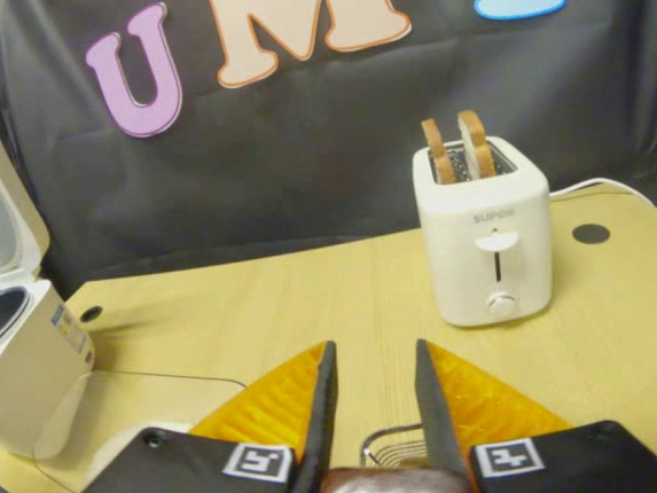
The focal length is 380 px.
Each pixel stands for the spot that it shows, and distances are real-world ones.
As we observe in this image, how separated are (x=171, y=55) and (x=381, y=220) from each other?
1.807 feet

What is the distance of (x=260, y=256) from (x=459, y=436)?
691 millimetres

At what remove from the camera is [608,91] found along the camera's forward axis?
0.47m

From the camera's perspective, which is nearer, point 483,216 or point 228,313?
point 483,216

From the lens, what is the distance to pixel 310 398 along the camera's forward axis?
0.366 feet

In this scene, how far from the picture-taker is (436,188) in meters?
0.34

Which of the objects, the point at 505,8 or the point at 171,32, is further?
the point at 171,32

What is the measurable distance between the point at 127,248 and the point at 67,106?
404 mm

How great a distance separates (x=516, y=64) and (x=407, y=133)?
9.59 inches

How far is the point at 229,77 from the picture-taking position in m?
0.58

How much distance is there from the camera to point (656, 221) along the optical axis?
41.0cm

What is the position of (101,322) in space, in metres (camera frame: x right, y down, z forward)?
(-0.426, 0.174, 0.583)

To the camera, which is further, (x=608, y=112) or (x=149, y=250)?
(x=149, y=250)

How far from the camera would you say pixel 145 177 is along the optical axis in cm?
68.6

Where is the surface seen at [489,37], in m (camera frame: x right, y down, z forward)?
(0.266, -0.397, 0.482)

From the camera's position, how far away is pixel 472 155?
363 mm

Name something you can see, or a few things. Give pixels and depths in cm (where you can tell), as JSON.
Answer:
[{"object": "wire chopstick holder", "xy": [397, 445]}, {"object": "white toaster", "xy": [485, 236], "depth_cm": 30.8}]

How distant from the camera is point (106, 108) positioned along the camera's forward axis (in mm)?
633
